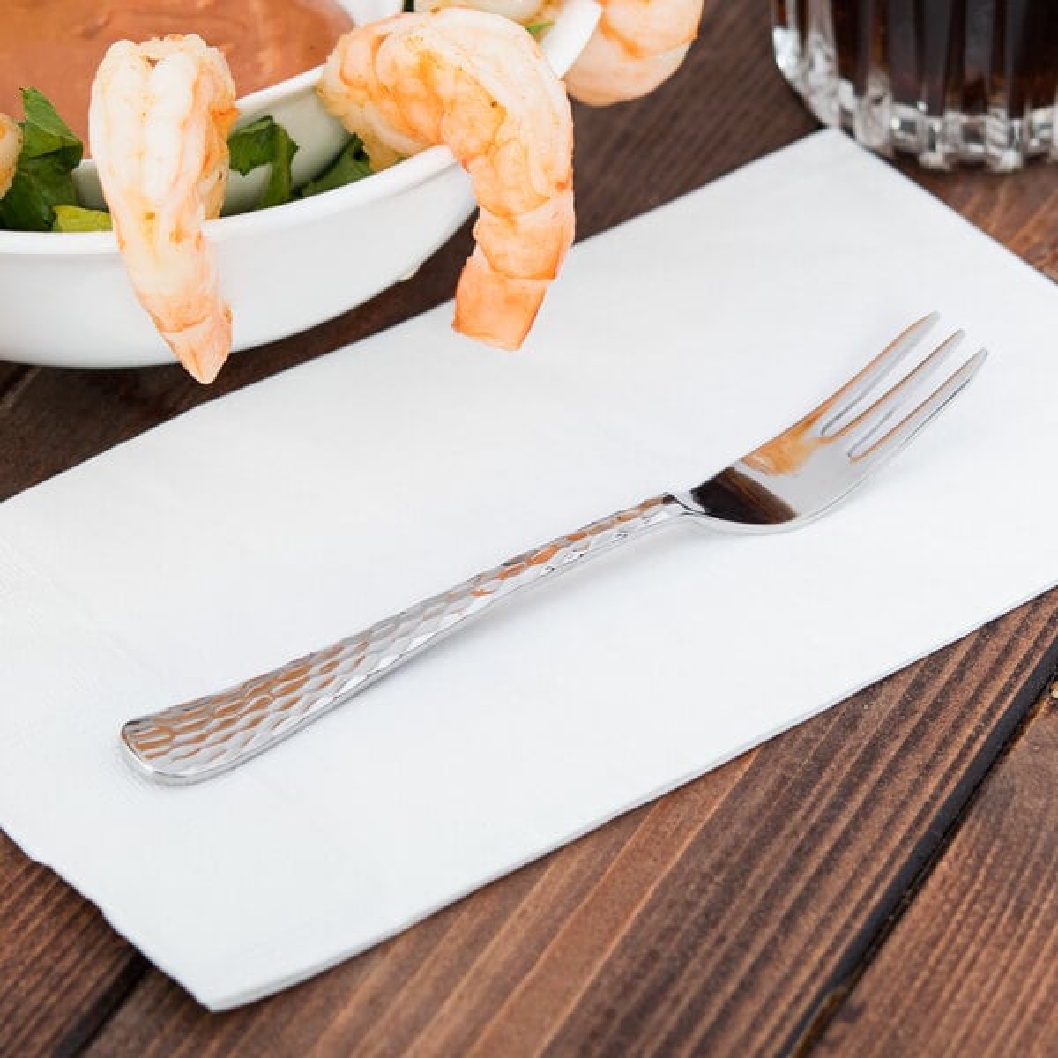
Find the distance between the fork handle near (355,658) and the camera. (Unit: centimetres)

39.4cm.

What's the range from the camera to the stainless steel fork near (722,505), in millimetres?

419mm.

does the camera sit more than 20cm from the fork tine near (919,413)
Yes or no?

Yes.

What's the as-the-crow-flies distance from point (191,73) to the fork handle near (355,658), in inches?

3.4in.

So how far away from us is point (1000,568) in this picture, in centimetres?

41.3cm.

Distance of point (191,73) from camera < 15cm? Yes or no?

No.

